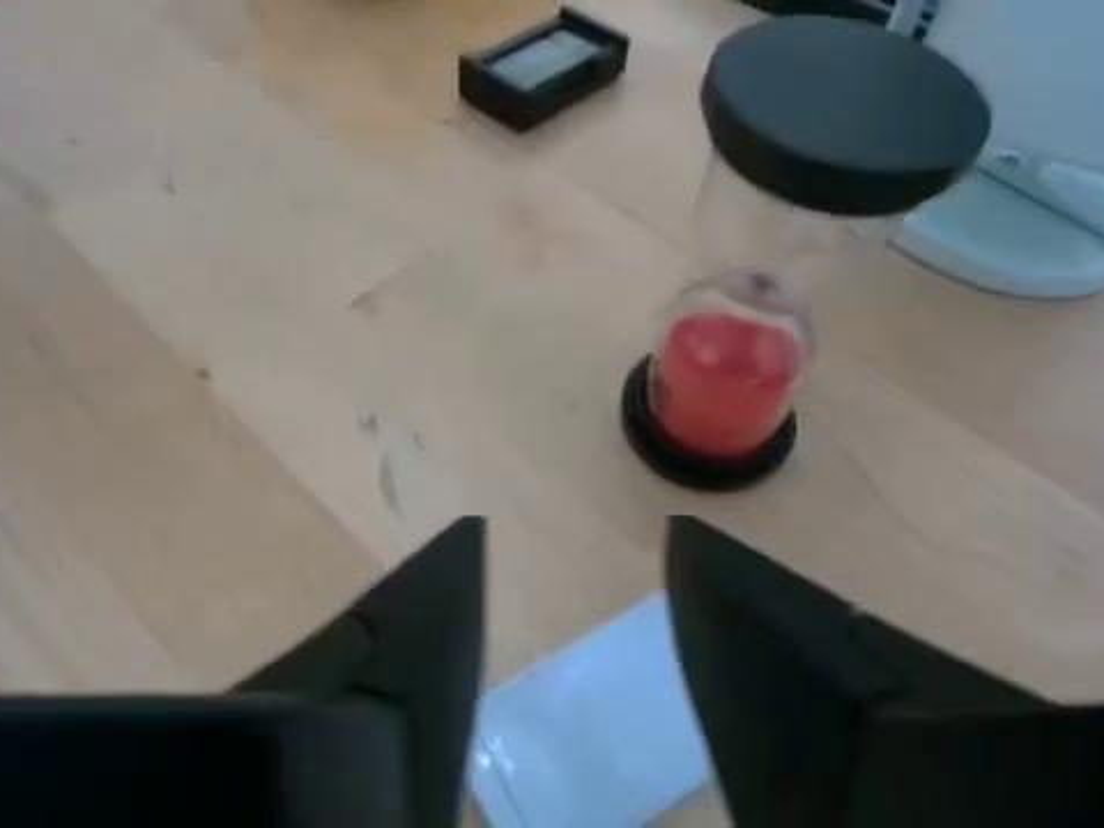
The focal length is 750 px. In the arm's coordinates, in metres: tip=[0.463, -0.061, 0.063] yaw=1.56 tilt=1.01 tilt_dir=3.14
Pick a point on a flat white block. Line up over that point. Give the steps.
Flat white block: at (596, 734)
Spot straight below the gripper: (556, 662)
Error right in the picture ~ 0.007 m
Error up in the picture ~ -0.014 m
Picture right, in the arm's axes = (cos(yaw), sin(yaw)) = (cos(1.56), sin(1.56)) = (0.011, 1.000)
Picture up, in the arm's axes = (-sin(yaw), cos(yaw)) = (-1.000, 0.011)
Move = error right * picture right + error up * picture up = 0.007 * (0.011, 1.000) + (-0.014) * (-1.000, 0.011) = (0.014, 0.007) m
Target = tip + move = (0.463, -0.061) + (0.014, 0.007) = (0.477, -0.054) m
Distance to move = sqrt(0.014**2 + 0.007**2) = 0.016 m
Lined up before moving (within 0.02 m)? 0.016 < 0.02, so yes
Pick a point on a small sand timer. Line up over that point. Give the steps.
Small sand timer: at (753, 274)
Spot straight below the gripper: (556, 662)
Error right in the picture ~ 0.038 m
Error up in the picture ~ 0.058 m
Picture right, in the arm's axes = (cos(yaw), sin(yaw)) = (cos(1.56), sin(1.56)) = (0.011, 1.000)
Picture up, in the arm's axes = (-sin(yaw), cos(yaw)) = (-1.000, 0.011)
Move = error right * picture right + error up * picture up = 0.038 * (0.011, 1.000) + 0.058 * (-1.000, 0.011) = (-0.058, 0.039) m
Target = tip + move = (0.463, -0.061) + (-0.058, 0.039) = (0.405, -0.022) m
Distance to move = sqrt((-0.058)**2 + 0.039**2) = 0.070 m
Lined up before moving (within 0.02 m)? 0.070 >= 0.02, so no
